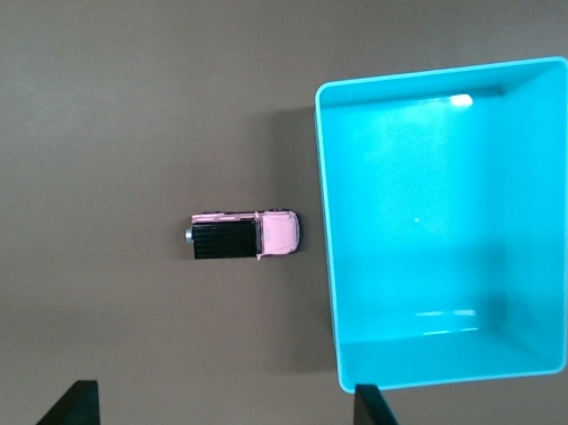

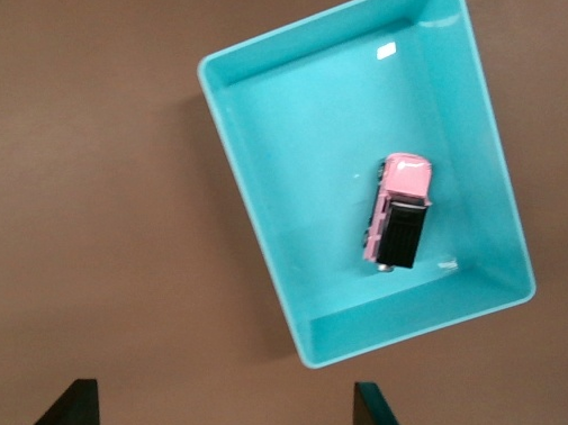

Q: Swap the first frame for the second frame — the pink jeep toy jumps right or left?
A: Right
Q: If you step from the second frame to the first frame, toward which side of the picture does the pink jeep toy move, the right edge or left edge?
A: Left edge
